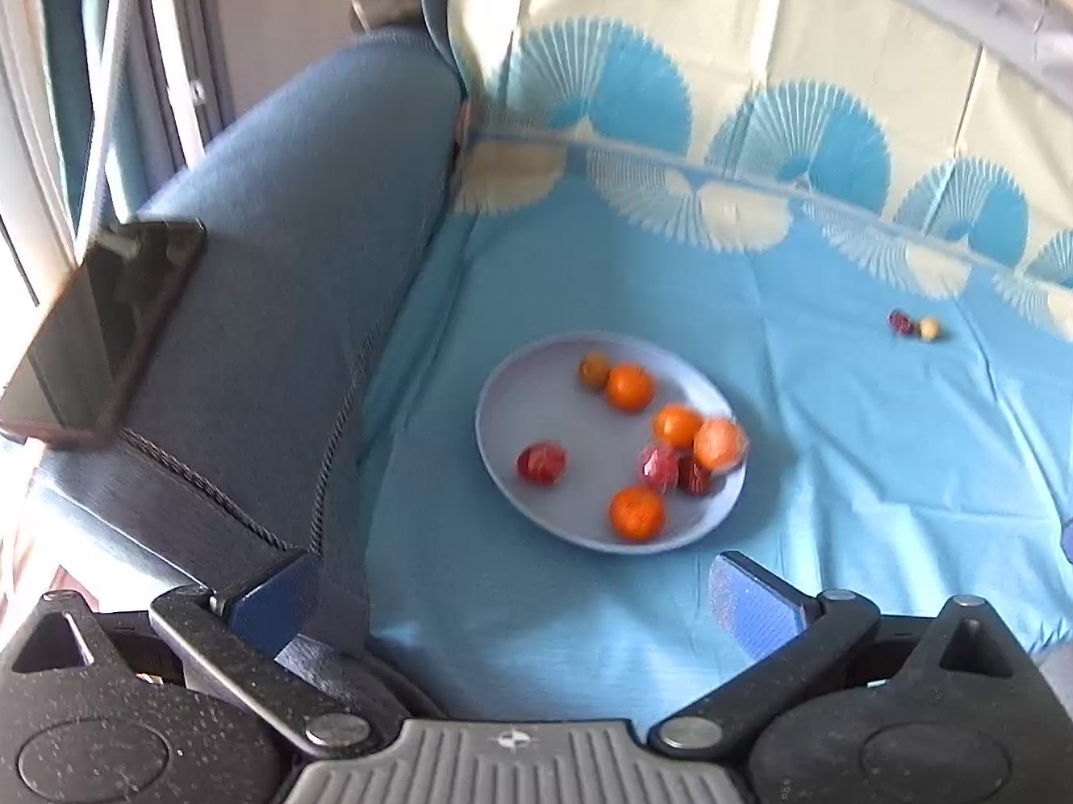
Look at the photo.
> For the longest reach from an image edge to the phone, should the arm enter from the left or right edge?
Right.
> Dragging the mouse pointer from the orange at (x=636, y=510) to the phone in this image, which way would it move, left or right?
Left.
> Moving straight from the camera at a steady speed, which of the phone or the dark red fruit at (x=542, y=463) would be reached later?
The dark red fruit.
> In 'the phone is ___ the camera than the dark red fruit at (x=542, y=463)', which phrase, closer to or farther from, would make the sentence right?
Closer to.
